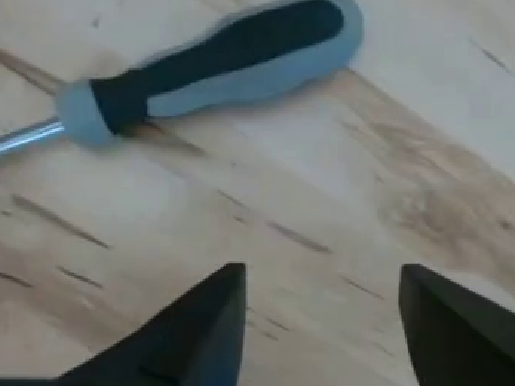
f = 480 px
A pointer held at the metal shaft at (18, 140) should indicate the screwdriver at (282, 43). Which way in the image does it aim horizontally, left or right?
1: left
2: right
2
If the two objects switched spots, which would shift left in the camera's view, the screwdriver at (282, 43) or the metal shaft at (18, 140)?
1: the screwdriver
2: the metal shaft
1
